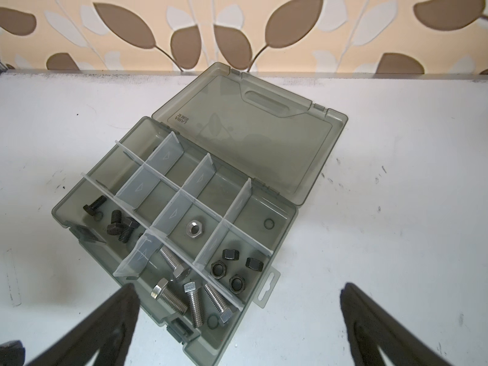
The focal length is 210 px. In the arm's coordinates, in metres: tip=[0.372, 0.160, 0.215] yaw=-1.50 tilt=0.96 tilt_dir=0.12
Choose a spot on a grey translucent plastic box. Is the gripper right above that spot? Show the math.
Grey translucent plastic box: at (221, 163)
Where the gripper would land: (248, 294)
Error right in the image ~ -0.035 m
Error up in the image ~ 0.168 m
Image right, in the arm's axes = (cos(yaw), sin(yaw)) = (cos(-1.50), sin(-1.50)) = (0.071, -0.997)
Image up, in the arm's axes = (-sin(yaw), cos(yaw)) = (0.997, 0.071)
Move = error right * image right + error up * image up = -0.035 * (0.071, -0.997) + 0.168 * (0.997, 0.071) = (0.165, 0.047) m
Target = tip + move = (0.372, 0.160) + (0.165, 0.047) = (0.537, 0.207) m
Length of the move = sqrt(0.165**2 + 0.047**2) = 0.172 m
Lined up (within 0.02 m)? 0.172 >= 0.02, so no
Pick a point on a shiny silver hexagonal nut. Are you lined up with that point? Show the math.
Shiny silver hexagonal nut: at (194, 226)
Where the gripper would land: (248, 294)
Error right in the image ~ -0.080 m
Error up in the image ~ 0.087 m
Image right, in the arm's axes = (cos(yaw), sin(yaw)) = (cos(-1.50), sin(-1.50)) = (0.071, -0.997)
Image up, in the arm's axes = (-sin(yaw), cos(yaw)) = (0.997, 0.071)
Move = error right * image right + error up * image up = -0.080 * (0.071, -0.997) + 0.087 * (0.997, 0.071) = (0.081, 0.086) m
Target = tip + move = (0.372, 0.160) + (0.081, 0.086) = (0.453, 0.246) m
Length of the move = sqrt(0.081**2 + 0.086**2) = 0.118 m
Lined up (within 0.02 m)? 0.118 >= 0.02, so no
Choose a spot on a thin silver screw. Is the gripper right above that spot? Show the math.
Thin silver screw: at (162, 292)
Where the gripper would land: (248, 294)
Error right in the image ~ -0.110 m
Error up in the image ~ 0.003 m
Image right, in the arm's axes = (cos(yaw), sin(yaw)) = (cos(-1.50), sin(-1.50)) = (0.071, -0.997)
Image up, in the arm's axes = (-sin(yaw), cos(yaw)) = (0.997, 0.071)
Move = error right * image right + error up * image up = -0.110 * (0.071, -0.997) + 0.003 * (0.997, 0.071) = (-0.005, 0.110) m
Target = tip + move = (0.372, 0.160) + (-0.005, 0.110) = (0.367, 0.270) m
Length of the move = sqrt((-0.005)**2 + 0.110**2) = 0.110 m
Lined up (within 0.02 m)? 0.110 >= 0.02, so no
